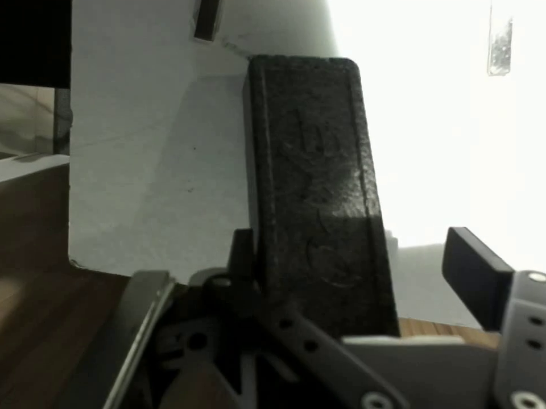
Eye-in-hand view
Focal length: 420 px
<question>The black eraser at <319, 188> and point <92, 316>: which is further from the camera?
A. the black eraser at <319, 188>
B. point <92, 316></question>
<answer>B</answer>
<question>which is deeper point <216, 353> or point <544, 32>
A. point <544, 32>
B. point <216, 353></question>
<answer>A</answer>
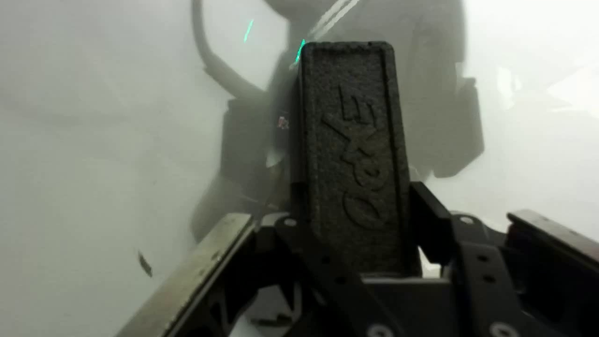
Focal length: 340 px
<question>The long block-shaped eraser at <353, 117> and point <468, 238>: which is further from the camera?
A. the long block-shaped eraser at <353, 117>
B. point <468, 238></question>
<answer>A</answer>
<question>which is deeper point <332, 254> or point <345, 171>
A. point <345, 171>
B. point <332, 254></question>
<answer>A</answer>
